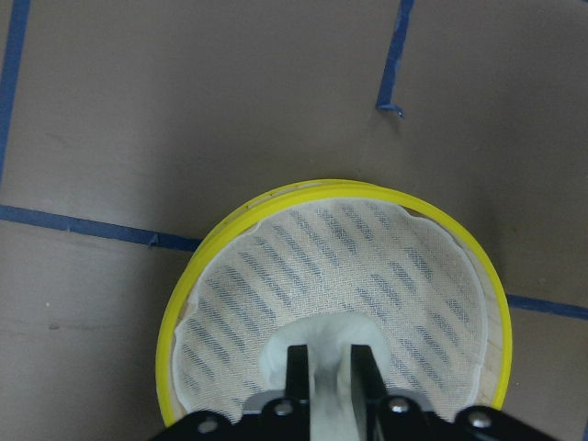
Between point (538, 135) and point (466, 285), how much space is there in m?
0.144

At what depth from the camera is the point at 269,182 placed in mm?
309

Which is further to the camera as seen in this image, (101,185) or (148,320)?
(148,320)

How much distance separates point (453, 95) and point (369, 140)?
0.233ft

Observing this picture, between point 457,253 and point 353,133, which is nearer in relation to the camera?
point 457,253

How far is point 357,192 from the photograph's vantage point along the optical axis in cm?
24.6

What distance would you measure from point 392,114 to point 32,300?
288 millimetres

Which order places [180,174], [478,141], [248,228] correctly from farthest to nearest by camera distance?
[478,141], [180,174], [248,228]

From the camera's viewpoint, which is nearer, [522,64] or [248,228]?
[248,228]

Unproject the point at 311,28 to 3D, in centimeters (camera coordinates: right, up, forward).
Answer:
(0.7, 13.1, 29.4)

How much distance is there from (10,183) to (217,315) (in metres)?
0.165

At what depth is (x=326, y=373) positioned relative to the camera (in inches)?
6.81

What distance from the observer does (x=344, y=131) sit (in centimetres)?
31.1

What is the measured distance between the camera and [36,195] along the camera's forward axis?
288 mm

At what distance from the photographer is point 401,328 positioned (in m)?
0.288

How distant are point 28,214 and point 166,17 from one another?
16.1cm

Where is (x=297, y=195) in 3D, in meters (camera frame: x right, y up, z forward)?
(-0.003, 0.014, 0.240)

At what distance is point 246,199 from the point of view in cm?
30.8

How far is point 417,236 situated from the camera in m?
0.275

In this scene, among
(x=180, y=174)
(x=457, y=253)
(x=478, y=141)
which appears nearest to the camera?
(x=457, y=253)

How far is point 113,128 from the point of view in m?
0.288

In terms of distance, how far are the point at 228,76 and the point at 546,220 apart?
0.896ft

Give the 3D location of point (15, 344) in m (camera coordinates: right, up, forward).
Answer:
(-0.203, -0.088, 0.303)
